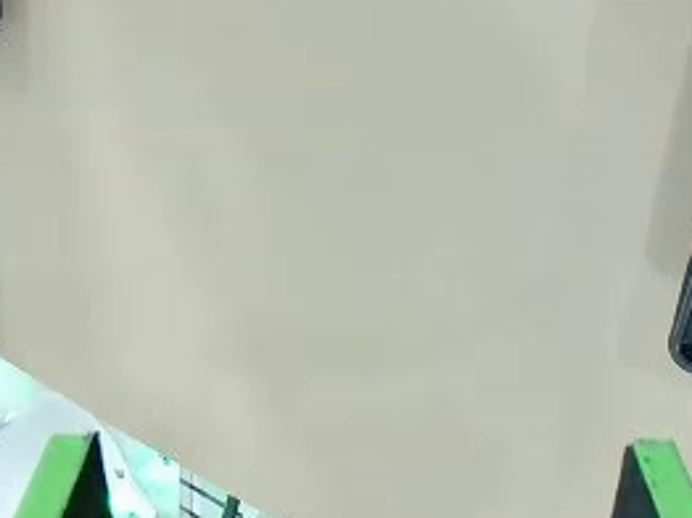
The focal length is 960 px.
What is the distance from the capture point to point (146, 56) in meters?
0.412

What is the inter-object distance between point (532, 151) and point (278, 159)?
4.47 inches

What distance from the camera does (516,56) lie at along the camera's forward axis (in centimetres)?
31.8

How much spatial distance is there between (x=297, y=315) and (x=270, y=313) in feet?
0.047

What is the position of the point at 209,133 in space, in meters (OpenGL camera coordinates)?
(-0.060, 0.054, -0.408)

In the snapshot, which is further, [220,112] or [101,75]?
[101,75]

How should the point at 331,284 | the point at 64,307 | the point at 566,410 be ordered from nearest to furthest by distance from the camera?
the point at 566,410
the point at 331,284
the point at 64,307

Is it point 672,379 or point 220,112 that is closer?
point 672,379

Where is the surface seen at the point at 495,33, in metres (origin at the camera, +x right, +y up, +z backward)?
(0.052, 0.078, -0.318)

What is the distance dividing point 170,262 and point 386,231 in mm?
128

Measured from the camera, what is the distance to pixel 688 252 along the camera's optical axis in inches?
12.10

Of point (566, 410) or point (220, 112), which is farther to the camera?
point (220, 112)

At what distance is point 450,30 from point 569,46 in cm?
4.5

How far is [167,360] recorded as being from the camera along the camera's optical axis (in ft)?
1.571

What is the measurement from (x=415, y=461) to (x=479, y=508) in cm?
3.5

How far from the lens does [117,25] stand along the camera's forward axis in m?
0.416

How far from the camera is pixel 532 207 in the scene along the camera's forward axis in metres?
0.335

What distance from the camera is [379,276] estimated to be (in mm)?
384

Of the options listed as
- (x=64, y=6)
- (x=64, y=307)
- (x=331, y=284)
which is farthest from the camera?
(x=64, y=307)

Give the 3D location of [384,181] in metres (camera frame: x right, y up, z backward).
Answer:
(0.015, 0.030, -0.366)

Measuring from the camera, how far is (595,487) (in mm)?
361

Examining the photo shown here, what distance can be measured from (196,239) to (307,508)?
5.67 inches

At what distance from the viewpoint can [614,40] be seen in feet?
0.971
